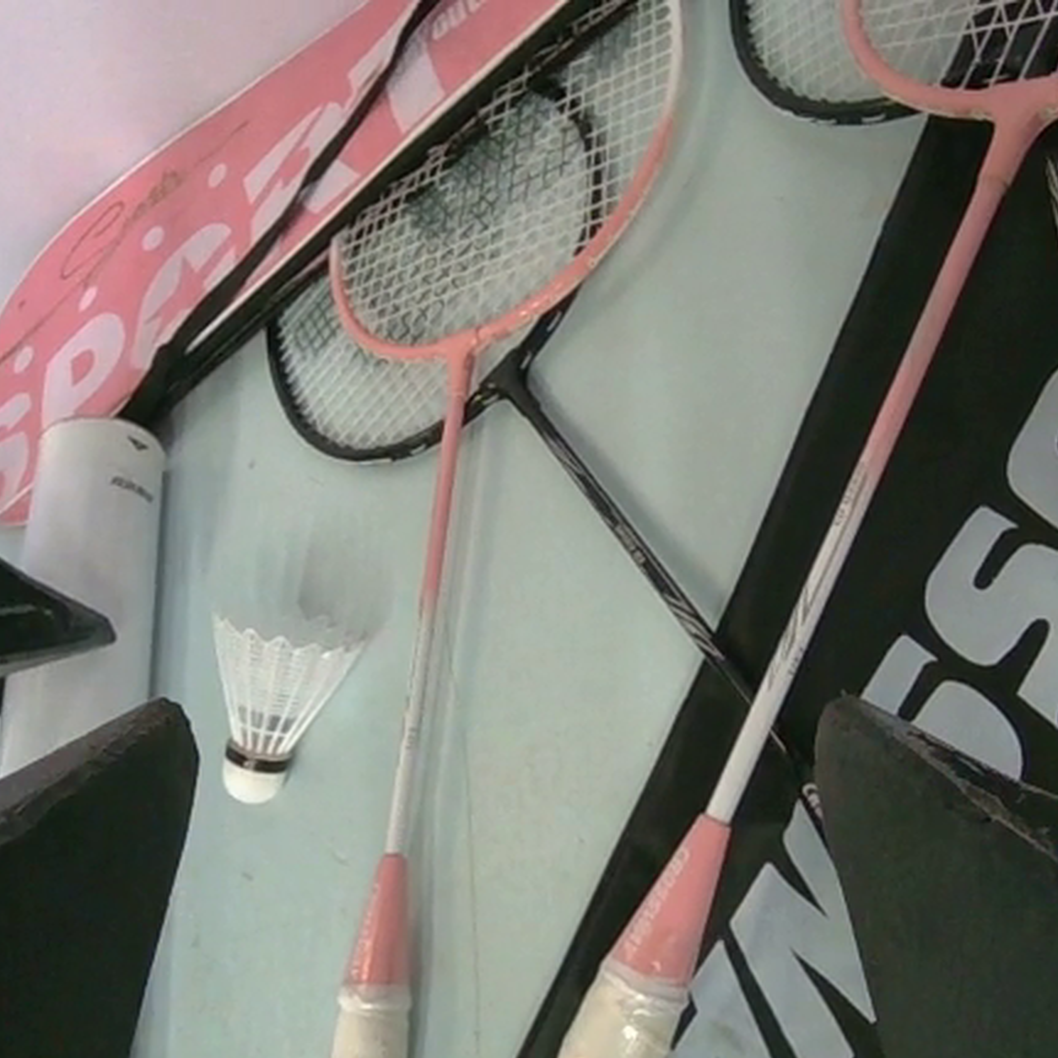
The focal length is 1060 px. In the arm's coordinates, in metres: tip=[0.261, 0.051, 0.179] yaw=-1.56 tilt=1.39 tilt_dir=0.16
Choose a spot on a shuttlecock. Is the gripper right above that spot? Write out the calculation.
Shuttlecock: at (268, 651)
Spot straight below the gripper: (926, 887)
Error right in the image: about -0.219 m
Error up in the image: about 0.108 m
Image right, in the arm's axes = (cos(yaw), sin(yaw)) = (cos(-1.56), sin(-1.56)) = (0.011, -1.000)
Image up, in the arm's axes = (-sin(yaw), cos(yaw)) = (1.000, 0.011)
Move = error right * image right + error up * image up = -0.219 * (0.011, -1.000) + 0.108 * (1.000, 0.011) = (0.106, 0.220) m
New position = tip + move = (0.261, 0.051) + (0.106, 0.220) = (0.367, 0.271) m
Distance to move = sqrt(0.106^2 + 0.220^2) = 0.244 m
Lined up (within 0.02 m)? 0.244 >= 0.02, so no
